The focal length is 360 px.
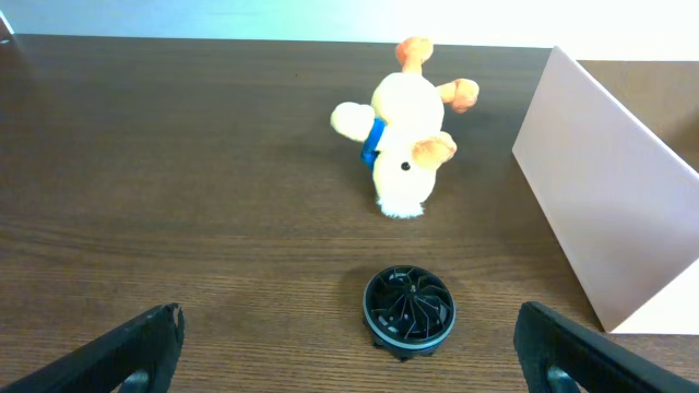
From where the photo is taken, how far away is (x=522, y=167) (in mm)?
324

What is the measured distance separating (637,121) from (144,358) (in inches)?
9.78

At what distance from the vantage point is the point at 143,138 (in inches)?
13.88

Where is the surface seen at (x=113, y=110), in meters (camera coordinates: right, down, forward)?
(-0.265, -0.096, 0.390)

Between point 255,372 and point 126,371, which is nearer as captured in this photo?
point 126,371

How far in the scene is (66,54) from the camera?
50.0cm

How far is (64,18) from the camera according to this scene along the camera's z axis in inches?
21.44

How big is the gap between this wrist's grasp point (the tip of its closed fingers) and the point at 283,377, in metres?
0.121

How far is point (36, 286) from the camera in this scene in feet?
0.750

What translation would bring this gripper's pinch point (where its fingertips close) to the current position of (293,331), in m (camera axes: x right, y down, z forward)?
(-0.034, 0.046, 0.114)

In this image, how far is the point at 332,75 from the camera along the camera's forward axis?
45.9 cm

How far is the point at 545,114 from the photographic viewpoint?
11.18 inches

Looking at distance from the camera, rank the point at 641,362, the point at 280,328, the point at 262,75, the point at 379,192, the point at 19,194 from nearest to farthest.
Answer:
1. the point at 641,362
2. the point at 280,328
3. the point at 379,192
4. the point at 19,194
5. the point at 262,75

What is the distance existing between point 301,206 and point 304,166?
0.052 metres

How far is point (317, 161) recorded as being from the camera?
328 millimetres

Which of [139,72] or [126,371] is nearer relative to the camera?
[126,371]

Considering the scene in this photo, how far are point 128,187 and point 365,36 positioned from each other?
0.404 meters

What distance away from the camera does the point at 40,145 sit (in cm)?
34.1

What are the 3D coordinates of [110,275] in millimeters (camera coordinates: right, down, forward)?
(-162, 52, 236)

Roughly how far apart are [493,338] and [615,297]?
7.7 centimetres

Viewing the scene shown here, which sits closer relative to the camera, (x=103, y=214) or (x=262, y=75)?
(x=103, y=214)

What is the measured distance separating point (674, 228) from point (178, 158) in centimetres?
35.8

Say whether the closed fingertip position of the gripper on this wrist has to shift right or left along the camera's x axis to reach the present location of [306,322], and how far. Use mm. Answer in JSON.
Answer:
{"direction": "left", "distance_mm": 26}

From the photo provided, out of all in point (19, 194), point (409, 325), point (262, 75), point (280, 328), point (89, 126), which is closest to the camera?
point (409, 325)

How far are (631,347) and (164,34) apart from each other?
67.4 centimetres

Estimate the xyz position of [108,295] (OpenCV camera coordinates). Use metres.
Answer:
(-0.156, 0.063, 0.225)

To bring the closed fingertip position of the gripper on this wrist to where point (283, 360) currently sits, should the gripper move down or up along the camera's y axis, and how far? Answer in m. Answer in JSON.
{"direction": "down", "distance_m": 0.058}
